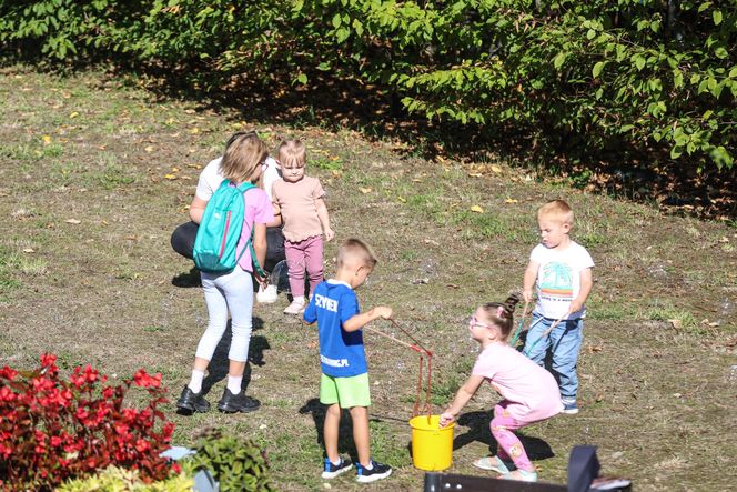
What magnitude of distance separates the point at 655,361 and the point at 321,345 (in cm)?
482

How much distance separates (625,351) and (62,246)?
6.43 m

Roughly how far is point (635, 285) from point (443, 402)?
17.2 feet

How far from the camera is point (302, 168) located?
1675 centimetres

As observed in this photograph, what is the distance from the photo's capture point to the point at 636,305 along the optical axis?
18.0 metres

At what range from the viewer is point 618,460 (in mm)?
12523

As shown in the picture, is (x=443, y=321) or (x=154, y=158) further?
(x=154, y=158)

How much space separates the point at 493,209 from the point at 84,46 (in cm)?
1193

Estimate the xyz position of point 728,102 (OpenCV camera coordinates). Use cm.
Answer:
(397, -158, 2287)

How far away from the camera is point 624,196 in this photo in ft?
79.5

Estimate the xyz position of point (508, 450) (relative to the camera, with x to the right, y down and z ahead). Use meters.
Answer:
(0.79, 1.15, 11.66)

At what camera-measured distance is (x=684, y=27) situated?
23.2m

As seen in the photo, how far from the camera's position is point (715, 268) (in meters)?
20.0

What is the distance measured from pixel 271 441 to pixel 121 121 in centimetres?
1598

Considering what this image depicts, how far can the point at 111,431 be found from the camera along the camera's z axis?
9.02m

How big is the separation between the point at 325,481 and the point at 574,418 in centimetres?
268

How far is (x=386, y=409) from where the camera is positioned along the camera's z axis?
45.9ft

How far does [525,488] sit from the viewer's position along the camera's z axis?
27.5 feet

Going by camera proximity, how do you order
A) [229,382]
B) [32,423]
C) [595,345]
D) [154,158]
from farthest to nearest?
1. [154,158]
2. [595,345]
3. [229,382]
4. [32,423]

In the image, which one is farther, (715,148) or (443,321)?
(715,148)

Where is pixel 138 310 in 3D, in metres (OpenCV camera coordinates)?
(-1.92, 0.54, 17.28)

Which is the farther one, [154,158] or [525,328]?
[154,158]

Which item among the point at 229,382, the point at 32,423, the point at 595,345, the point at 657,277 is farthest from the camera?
the point at 657,277
